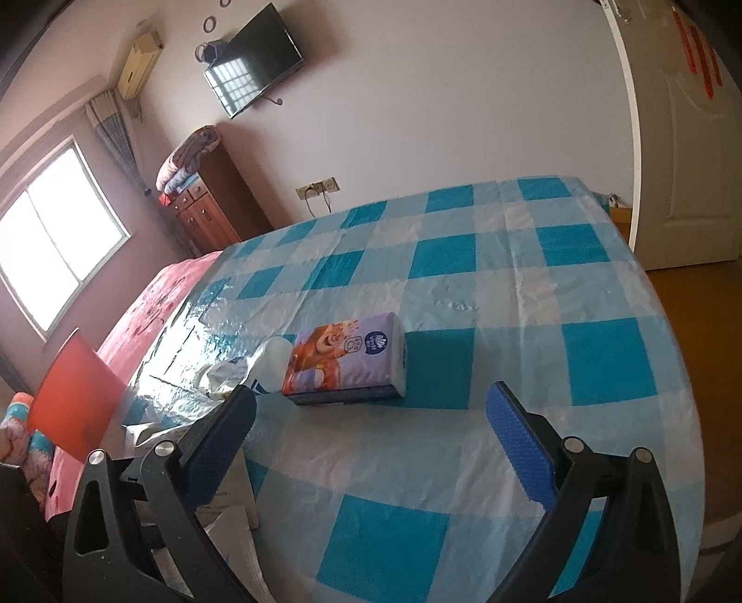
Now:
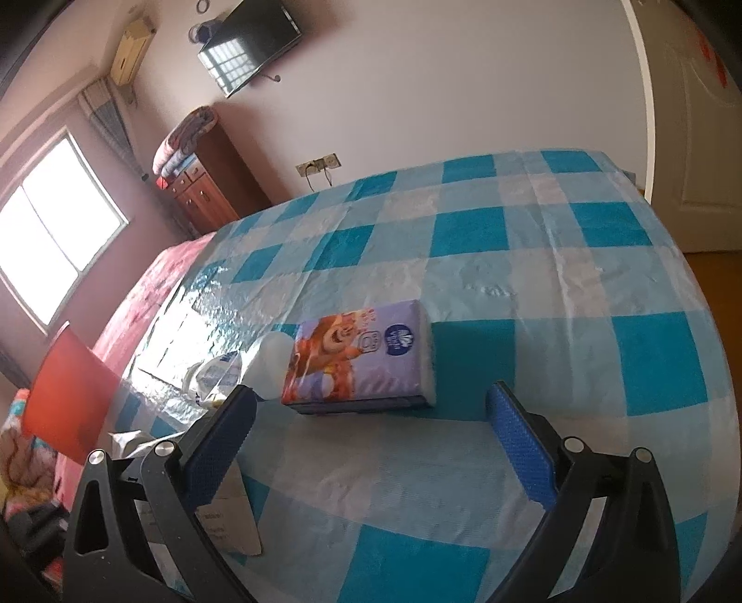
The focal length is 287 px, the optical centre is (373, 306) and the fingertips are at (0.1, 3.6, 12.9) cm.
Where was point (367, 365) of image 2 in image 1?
[350, 362]
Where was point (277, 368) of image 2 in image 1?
[279, 365]
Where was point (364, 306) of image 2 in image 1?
[351, 318]
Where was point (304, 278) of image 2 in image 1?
[302, 296]
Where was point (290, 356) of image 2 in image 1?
[290, 357]
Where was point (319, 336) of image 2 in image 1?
[314, 341]
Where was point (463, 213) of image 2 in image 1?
[440, 240]
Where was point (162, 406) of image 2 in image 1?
[170, 406]
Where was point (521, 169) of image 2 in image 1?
[496, 198]
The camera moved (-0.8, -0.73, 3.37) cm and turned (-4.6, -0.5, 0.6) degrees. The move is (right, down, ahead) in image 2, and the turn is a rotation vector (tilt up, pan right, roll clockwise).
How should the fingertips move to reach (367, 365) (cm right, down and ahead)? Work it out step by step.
In image 1: (350, 362)
Lens distortion: small
Without the rotation = (350, 362) rotated by (4.6, 0.5, -0.6) degrees = (353, 339)
Disparity in y = 339 - 365 = -26 px
Pixels from centre = 339 - 306 = 33 px
Depth = (focal length * move down - pixels from centre * move ahead) / disparity = (287 * (-0.73) - 33 * 3.37) / (-26) = (-209.51 - 111.21) / (-26) = -320.72 / (-26) = 12.3 cm
Right of the camera = (x - centre x) * depth / focal length = (367 - 373) * 12.3 / 287 = -0.3 cm
Down from the camera = (y - centre y) * depth / focal length = (365 - 306) * 12.3 / 287 = 2.5 cm
From the fingertips = (right, down, depth) - fingertips = (-0.3, 2.5, 12.3) - (0.1, 3.6, 12.9) = (-0.4, -1.1, -0.6) cm
Between the fingers? maybe
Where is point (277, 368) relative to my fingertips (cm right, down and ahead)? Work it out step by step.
In image 1: (279, 365)
Lens distortion: small
Without the rotation = (279, 365) rotated by (4.6, 0.5, -0.6) degrees = (283, 342)
Disparity in y = 342 - 368 = -26 px
Pixels from centre = 342 - 306 = 36 px
Depth = (focal length * move down - pixels from centre * move ahead) / disparity = (287 * (-0.73) - 36 * 3.37) / (-26) = (-209.51 - 121.32) / (-26) = -330.83 / (-26) = 12.7 cm
Right of the camera: about -4.5 cm
Down from the camera: about 2.9 cm
From the fingertips = (right, down, depth) - fingertips = (-4.5, 2.9, 12.7) - (0.1, 3.6, 12.9) = (-4.6, -0.7, -0.2) cm
Between the fingers? maybe
